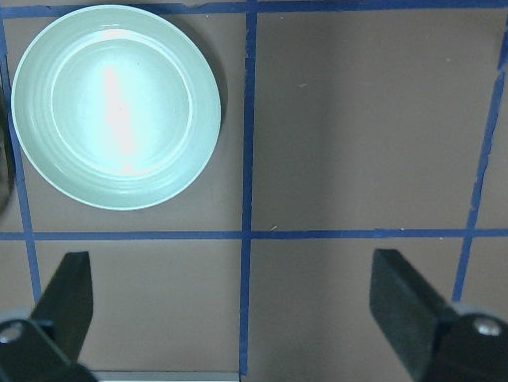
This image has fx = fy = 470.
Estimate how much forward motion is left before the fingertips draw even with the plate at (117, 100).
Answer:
0.300 m.
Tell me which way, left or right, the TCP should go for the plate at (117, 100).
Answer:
Left.
